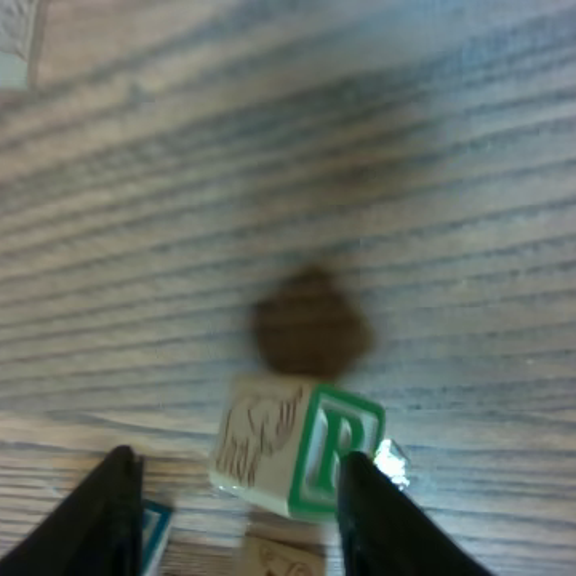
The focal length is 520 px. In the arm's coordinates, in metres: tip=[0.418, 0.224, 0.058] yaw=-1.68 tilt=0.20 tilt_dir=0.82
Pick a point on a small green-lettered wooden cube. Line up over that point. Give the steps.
Small green-lettered wooden cube: at (298, 453)
Where the gripper would land: (278, 375)
Offset right in the picture ≈ 0.006 m
Offset up in the picture ≈ -0.012 m
Picture right, in the arm's axes = (cos(yaw), sin(yaw)) = (cos(-1.68), sin(-1.68)) = (-0.109, -0.994)
Picture up, in the arm's axes = (-sin(yaw), cos(yaw)) = (0.994, -0.109)
Move = offset right * picture right + offset up * picture up = 0.006 * (-0.109, -0.994) + (-0.012) * (0.994, -0.109) = (-0.013, -0.005) m
Target = tip + move = (0.418, 0.224) + (-0.013, -0.005) = (0.405, 0.219) m
Distance to move = sqrt((-0.013)^2 + (-0.005)^2) = 0.014 m
Lined up to begin with (within 0.02 m)? 0.014 < 0.02, so yes
